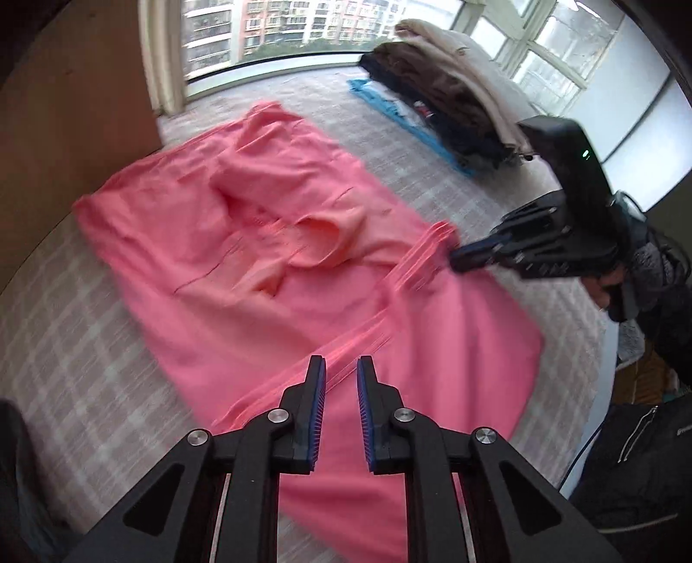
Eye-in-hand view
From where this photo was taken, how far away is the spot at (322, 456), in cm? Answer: 13.8 cm from the camera.
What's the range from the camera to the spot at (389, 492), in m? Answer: About 0.131 m from the camera.
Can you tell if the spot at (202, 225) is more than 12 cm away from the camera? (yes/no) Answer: Yes
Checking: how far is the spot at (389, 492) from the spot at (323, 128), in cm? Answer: ~35.1 cm
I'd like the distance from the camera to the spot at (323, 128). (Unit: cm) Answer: That's 27.1 cm.
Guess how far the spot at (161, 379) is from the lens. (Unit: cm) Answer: Looks like 14.0 cm.
